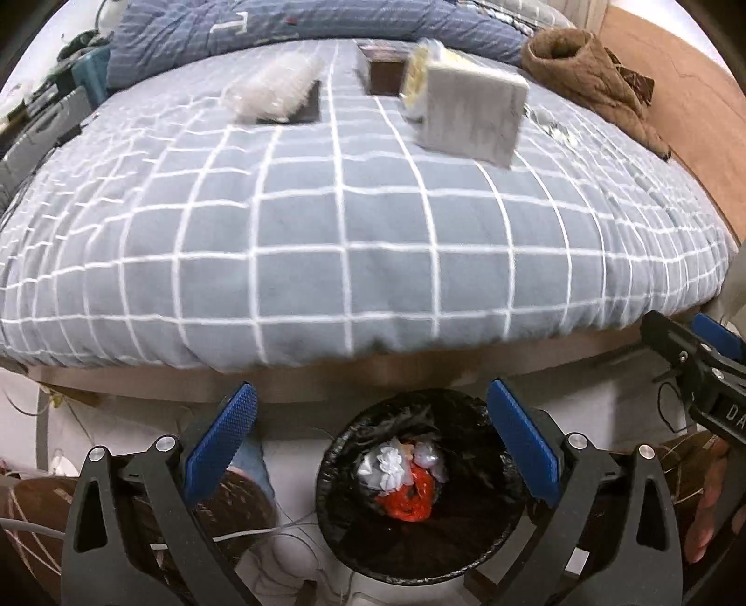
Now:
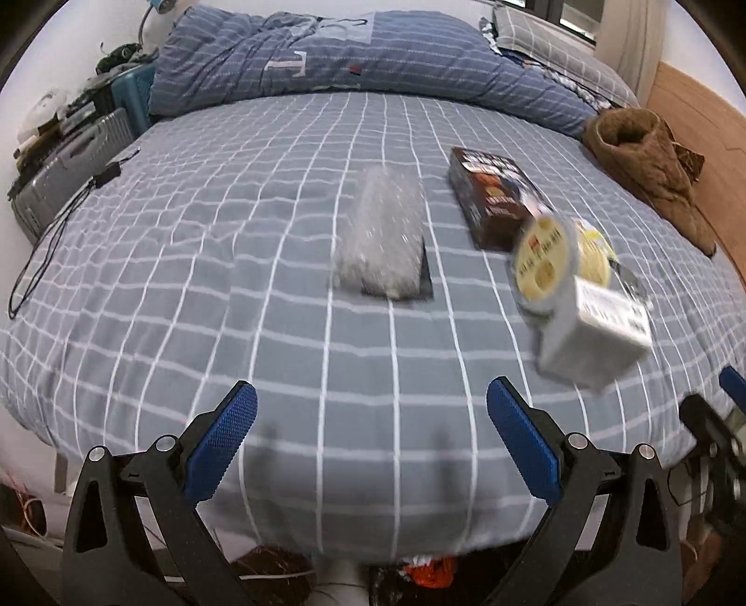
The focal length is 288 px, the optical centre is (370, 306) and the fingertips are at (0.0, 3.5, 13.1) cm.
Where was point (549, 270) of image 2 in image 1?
[421, 76]
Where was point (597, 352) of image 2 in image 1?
[468, 101]
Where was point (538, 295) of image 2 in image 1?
[415, 99]
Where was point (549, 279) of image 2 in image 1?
[421, 82]
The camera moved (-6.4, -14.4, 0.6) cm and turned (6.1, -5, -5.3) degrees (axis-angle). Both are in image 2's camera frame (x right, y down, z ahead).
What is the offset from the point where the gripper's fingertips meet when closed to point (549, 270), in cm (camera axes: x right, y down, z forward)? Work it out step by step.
Same point in image 1: (421, 76)
Lens distortion: too large to triangulate
Depth by eye ≈ 19.7 cm
Right of the camera ≈ 14.4 cm
Down from the camera ≈ -2.9 cm
From the fingertips = (right, down, depth) - fingertips = (14.4, -2.9, 19.7) - (0.0, 3.5, 13.1) = (14.4, -6.4, 6.6) cm
Between the fingers? no
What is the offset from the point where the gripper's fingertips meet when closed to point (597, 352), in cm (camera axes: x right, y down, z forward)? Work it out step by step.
Same point in image 1: (468, 101)
Lens distortion: too large to triangulate
Depth by eye ≈ 14.8 cm
Right of the camera ≈ 15.5 cm
Down from the camera ≈ 3.1 cm
From the fingertips = (right, down, depth) - fingertips = (15.5, 3.1, 14.8) - (0.0, 3.5, 13.1) = (15.5, -0.4, 1.7) cm
Between the fingers? no
